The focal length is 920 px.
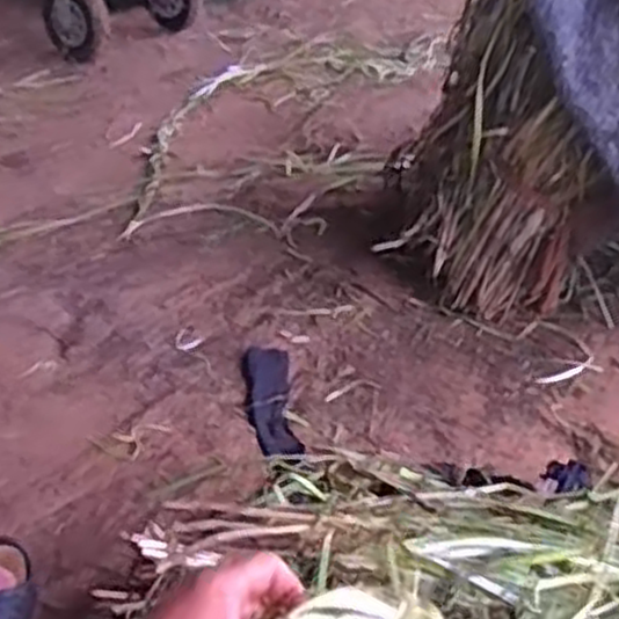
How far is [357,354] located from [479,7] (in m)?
0.504

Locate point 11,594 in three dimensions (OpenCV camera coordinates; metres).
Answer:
(-0.256, 0.244, 0.820)

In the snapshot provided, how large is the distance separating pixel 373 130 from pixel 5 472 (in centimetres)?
95.8

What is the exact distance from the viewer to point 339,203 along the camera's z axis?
4.933 feet

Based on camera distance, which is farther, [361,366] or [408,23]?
[408,23]

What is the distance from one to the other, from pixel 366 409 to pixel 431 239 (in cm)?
26.4

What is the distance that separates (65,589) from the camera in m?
0.989

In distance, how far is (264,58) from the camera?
2.050m

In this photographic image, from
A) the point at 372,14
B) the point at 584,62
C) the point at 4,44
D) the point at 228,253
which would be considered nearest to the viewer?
the point at 584,62

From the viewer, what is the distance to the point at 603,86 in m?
1.062

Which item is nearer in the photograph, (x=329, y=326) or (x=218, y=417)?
(x=218, y=417)

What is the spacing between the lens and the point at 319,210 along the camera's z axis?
1498 millimetres

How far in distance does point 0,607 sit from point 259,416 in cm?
40.0

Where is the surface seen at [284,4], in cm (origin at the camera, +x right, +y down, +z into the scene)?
(-6.3, -77.3, 231.5)

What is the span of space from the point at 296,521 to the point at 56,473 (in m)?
0.357

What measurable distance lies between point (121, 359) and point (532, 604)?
2.178ft

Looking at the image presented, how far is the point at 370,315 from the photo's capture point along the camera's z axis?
1286mm

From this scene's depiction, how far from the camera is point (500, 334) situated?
4.119 feet

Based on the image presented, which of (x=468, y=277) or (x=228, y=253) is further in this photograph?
(x=228, y=253)

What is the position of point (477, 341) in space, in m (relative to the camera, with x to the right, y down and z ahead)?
(0.227, 0.043, 1.242)

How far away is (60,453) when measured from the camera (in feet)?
3.665

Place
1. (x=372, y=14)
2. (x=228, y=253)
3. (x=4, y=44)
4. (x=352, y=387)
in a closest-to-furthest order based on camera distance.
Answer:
(x=352, y=387) → (x=228, y=253) → (x=4, y=44) → (x=372, y=14)

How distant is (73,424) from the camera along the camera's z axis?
1.151 m
